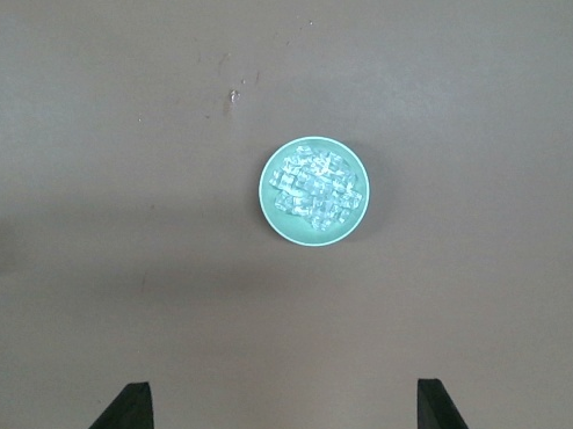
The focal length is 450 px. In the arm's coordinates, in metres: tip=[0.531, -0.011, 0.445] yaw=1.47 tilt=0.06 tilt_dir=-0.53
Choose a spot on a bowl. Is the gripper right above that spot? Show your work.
Bowl: at (292, 227)
Where the gripper would land: (310, 215)
Gap right in the image ≈ -0.024 m
Gap up in the image ≈ -0.015 m
Image right, in the arm's axes = (cos(yaw), sin(yaw)) = (cos(1.47), sin(1.47)) = (0.101, 0.995)
Image up, in the arm's axes = (-sin(yaw), cos(yaw)) = (-0.995, 0.101)
Move = gap right * image right + gap up * image up = -0.024 * (0.101, 0.995) + (-0.015) * (-0.995, 0.101) = (0.013, -0.025) m
Target = tip + move = (0.531, -0.011) + (0.013, -0.025) = (0.544, -0.036) m
Distance to move = sqrt(0.013^2 + (-0.025)^2) = 0.028 m
Lined up (within 0.02 m)? 0.028 >= 0.02, so no
